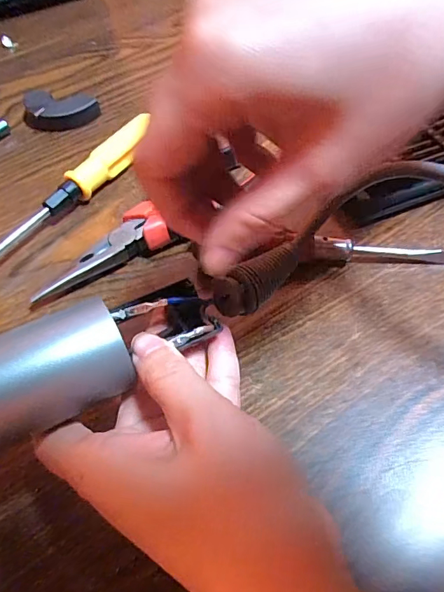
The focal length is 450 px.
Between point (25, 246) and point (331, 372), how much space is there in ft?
0.629

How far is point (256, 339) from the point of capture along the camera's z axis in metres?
0.222

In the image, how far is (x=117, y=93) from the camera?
36.0 cm

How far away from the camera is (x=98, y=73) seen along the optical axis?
1.247 ft

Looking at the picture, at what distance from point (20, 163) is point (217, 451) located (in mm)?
272

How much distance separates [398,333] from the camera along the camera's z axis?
21.9 cm

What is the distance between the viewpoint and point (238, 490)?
0.128 metres

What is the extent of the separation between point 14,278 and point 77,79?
0.210 metres

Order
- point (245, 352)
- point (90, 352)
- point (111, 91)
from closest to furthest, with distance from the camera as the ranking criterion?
point (90, 352), point (245, 352), point (111, 91)

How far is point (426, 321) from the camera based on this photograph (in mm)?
221

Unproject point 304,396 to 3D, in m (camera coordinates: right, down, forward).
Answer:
(0.037, 0.045, 0.203)

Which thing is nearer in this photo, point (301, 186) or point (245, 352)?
point (301, 186)

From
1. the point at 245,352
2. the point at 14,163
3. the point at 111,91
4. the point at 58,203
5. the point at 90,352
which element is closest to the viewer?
the point at 90,352

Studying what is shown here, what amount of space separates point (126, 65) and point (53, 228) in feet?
0.625

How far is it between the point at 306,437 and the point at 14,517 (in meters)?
0.124

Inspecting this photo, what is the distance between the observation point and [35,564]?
0.172 meters

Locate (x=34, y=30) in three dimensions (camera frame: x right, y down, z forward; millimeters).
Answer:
(-181, -255, 432)

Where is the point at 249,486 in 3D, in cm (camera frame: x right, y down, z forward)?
(0.8, 5.4, 12.9)

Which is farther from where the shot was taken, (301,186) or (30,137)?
(30,137)

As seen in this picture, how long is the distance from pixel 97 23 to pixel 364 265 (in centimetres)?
37.2

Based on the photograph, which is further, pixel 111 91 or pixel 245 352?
pixel 111 91

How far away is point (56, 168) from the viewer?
1.029ft

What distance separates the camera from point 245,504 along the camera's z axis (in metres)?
0.126
